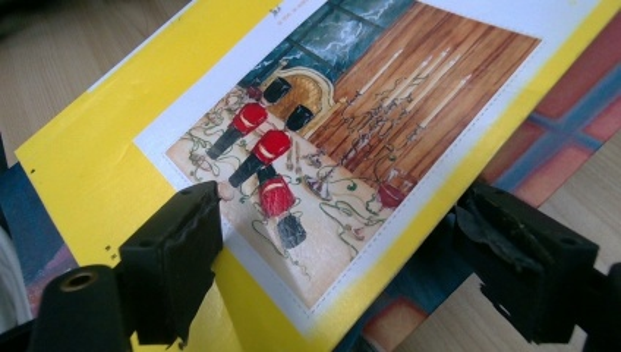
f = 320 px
Between pixel (x=410, y=41) and pixel (x=90, y=91), what's closest to the camera?
Options: pixel (x=90, y=91) | pixel (x=410, y=41)
pixel (x=410, y=41)
I want the one farther from the camera, pixel (x=380, y=119) or pixel (x=28, y=104).
Options: pixel (x=28, y=104) | pixel (x=380, y=119)
pixel (x=28, y=104)
Looking at this photo, what's the depth of pixel (x=279, y=165)?
Options: 6 cm | 2 cm | 3 cm | 11 cm
11 cm
Depth estimate for pixel (x=207, y=145), please.
Options: 7 cm | 12 cm
12 cm
Report the depth value at pixel (x=161, y=223).
Options: 10 cm | 7 cm
7 cm
Quick check: how far is pixel (x=410, y=41) from pixel (x=207, y=145)?
Options: 26 cm | 18 cm | 8 cm | 12 cm
8 cm
